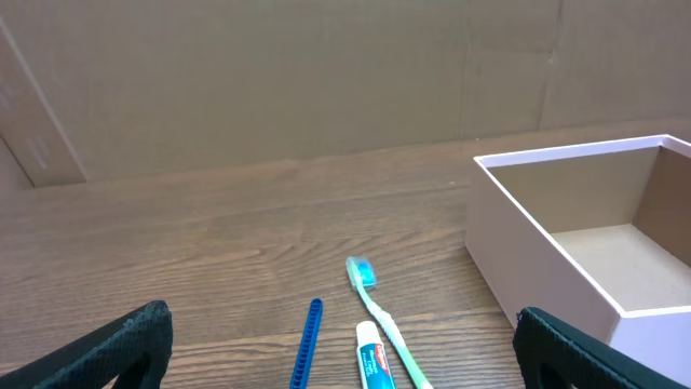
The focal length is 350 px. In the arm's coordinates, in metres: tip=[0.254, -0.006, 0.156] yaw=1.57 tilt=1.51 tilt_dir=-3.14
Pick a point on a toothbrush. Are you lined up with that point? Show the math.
Toothbrush: at (361, 270)
Where the gripper would land, going straight down: below the image
Offset right in the image ≈ 0.002 m
Offset up in the image ≈ 0.190 m
Image right, in the arm's axes = (cos(yaw), sin(yaw)) = (cos(1.57), sin(1.57)) = (0.001, 1.000)
Image up, in the arm's axes = (-sin(yaw), cos(yaw)) = (-1.000, 0.001)
Move = offset right × image right + offset up × image up = 0.002 × (0.001, 1.000) + 0.190 × (-1.000, 0.001) = (-0.190, 0.002) m
Goal = tip + move = (0.254, -0.006) + (-0.190, 0.002) = (0.064, -0.004) m
Distance to move = √((-0.190)² + 0.002²) = 0.190 m
Lined up (within 0.02 m)? 0.190 ≥ 0.02, so no
